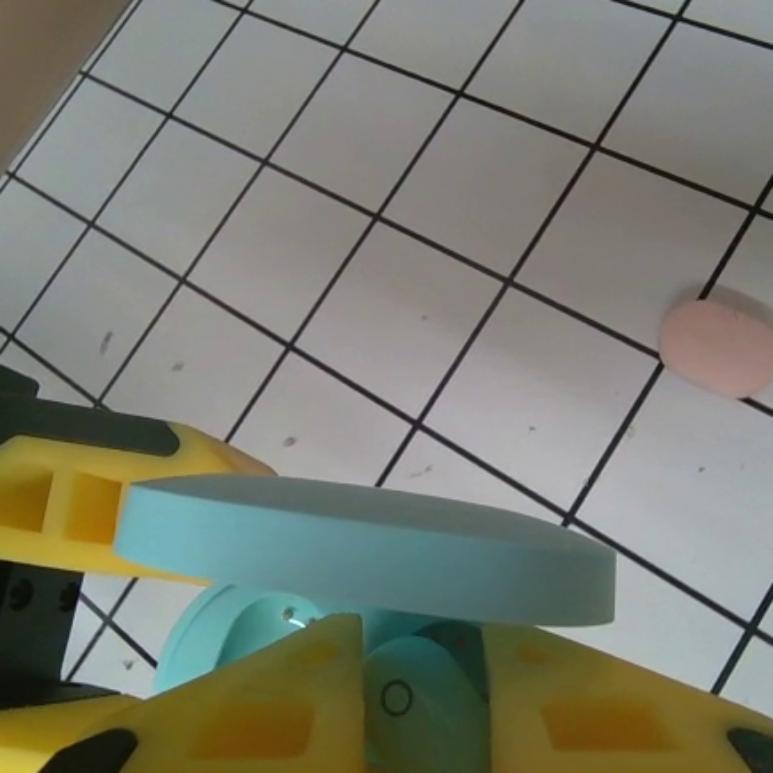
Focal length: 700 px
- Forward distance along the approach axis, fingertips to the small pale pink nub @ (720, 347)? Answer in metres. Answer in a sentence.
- To be level with the small pale pink nub @ (720, 347), the gripper must still advance 0.260 m.
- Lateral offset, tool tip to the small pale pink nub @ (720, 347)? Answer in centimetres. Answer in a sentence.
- To line the gripper up with the small pale pink nub @ (720, 347), it needs to move 15.2 cm to the right.
